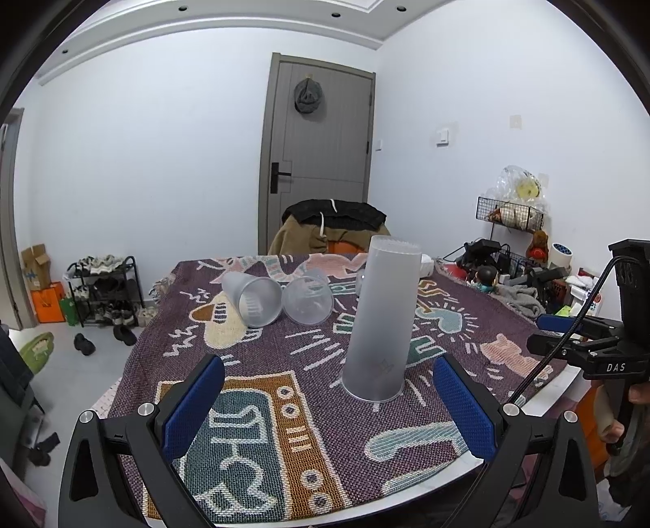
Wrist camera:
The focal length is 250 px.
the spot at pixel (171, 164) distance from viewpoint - 54.6 inches.
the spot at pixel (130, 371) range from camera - 8.9 inches.
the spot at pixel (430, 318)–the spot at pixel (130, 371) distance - 20.5 inches.
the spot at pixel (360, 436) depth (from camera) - 8.9 inches.
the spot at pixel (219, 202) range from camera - 64.1 inches.
